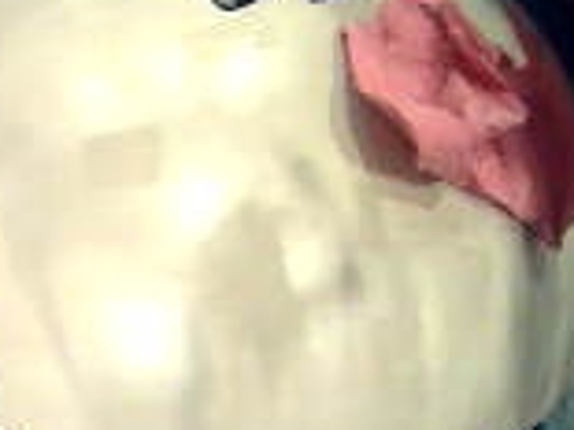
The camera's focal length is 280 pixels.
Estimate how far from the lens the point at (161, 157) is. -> 20.8 centimetres
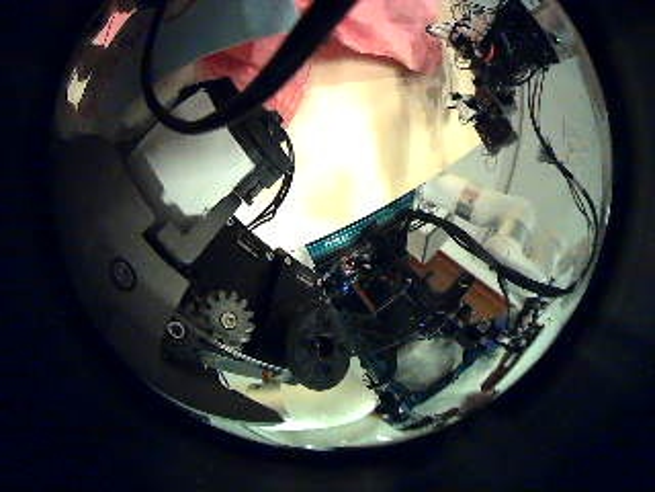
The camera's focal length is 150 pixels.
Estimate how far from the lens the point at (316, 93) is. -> 17.9 centimetres
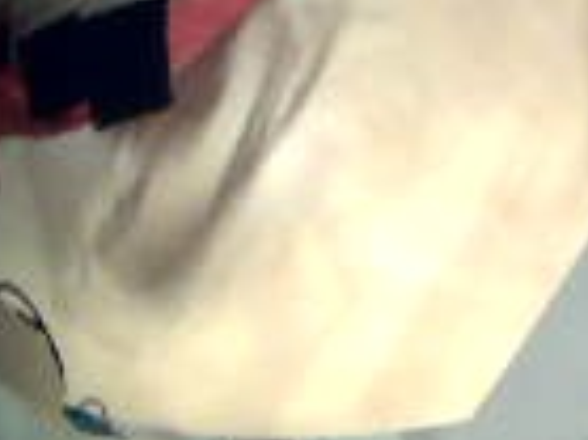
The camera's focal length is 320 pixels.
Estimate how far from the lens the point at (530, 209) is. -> 19.7 centimetres
